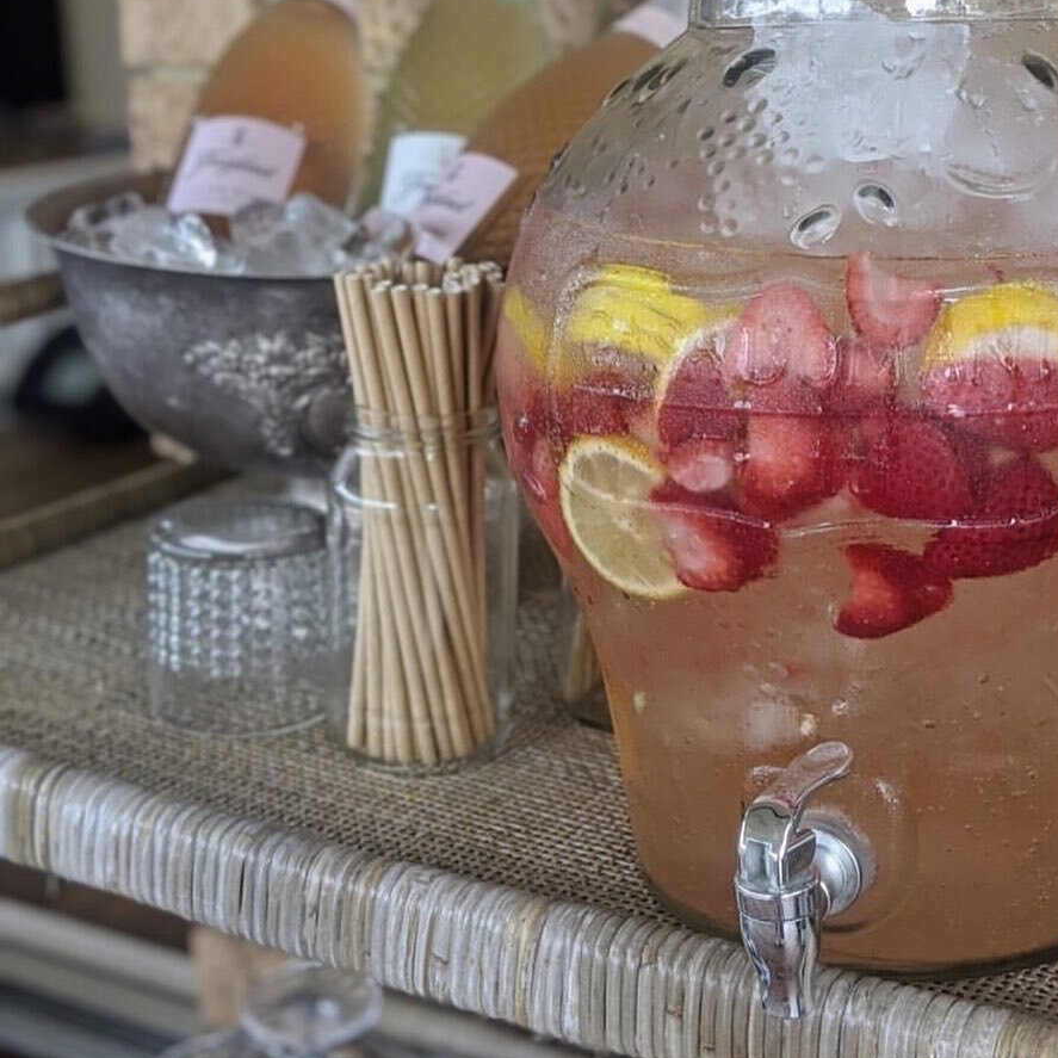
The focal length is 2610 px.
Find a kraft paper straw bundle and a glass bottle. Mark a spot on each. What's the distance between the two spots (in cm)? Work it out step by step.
Kraft paper straw bundle: at (422, 507), depth ≈ 99.4 cm
Glass bottle: at (470, 11), depth ≈ 128.3 cm
Offset in the image plane ≈ 23.3 cm
Depth offset = 128.3 - 99.4 = 28.9 cm
Distance = sqrt(offset in the image plane^2 + depth offset^2) = sqrt(23.3^2 + 28.9^2) = 37.1 cm
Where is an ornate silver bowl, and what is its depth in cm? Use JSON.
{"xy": [209, 346], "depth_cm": 108.5}
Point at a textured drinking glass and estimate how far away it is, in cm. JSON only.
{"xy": [239, 616], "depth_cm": 107.3}
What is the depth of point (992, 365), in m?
0.80
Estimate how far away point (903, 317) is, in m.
0.81
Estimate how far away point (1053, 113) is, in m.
0.84
